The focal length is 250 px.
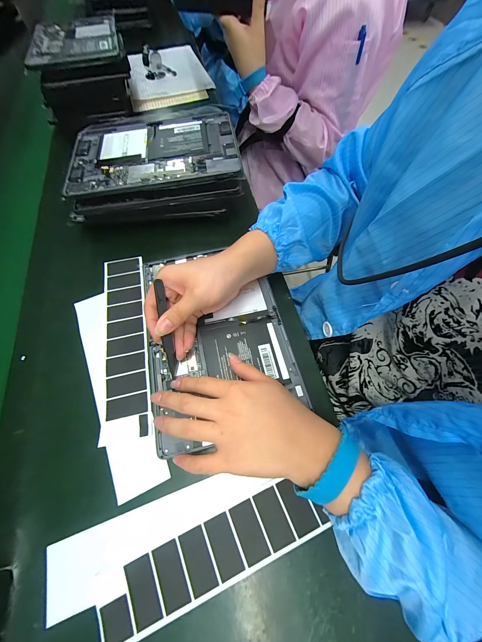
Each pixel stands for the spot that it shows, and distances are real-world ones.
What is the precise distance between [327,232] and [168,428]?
30.1cm

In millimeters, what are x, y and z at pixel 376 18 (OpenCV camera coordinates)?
(213, -478, 389)

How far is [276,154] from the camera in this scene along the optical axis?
617 mm

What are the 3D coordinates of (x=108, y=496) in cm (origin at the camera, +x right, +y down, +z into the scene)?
(-13.8, 18.2, 25.6)

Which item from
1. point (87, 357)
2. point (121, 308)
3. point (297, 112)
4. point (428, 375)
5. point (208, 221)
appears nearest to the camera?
point (428, 375)

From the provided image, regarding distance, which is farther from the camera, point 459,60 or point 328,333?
point 328,333

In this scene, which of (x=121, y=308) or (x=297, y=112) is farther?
(x=297, y=112)

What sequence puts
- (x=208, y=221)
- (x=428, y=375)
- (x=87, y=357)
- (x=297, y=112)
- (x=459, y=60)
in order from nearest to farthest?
(x=459, y=60), (x=428, y=375), (x=87, y=357), (x=208, y=221), (x=297, y=112)

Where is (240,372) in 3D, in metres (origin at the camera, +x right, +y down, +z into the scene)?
(0.000, 0.056, 0.269)

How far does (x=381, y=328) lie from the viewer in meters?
0.264

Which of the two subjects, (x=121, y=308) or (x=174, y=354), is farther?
(x=121, y=308)

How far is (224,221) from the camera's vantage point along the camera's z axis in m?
0.432

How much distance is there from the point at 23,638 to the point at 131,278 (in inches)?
15.02

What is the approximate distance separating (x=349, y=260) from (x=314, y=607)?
0.325 metres

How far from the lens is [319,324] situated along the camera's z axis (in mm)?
334

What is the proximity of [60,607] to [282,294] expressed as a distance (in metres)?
0.392

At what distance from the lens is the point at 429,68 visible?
0.585 feet

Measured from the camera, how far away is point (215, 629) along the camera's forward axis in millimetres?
214

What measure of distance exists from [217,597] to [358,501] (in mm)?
164

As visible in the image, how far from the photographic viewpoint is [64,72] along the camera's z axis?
47.8 cm

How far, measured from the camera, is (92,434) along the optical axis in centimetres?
28.5

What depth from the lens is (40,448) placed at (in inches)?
11.00

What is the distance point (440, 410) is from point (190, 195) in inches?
15.27
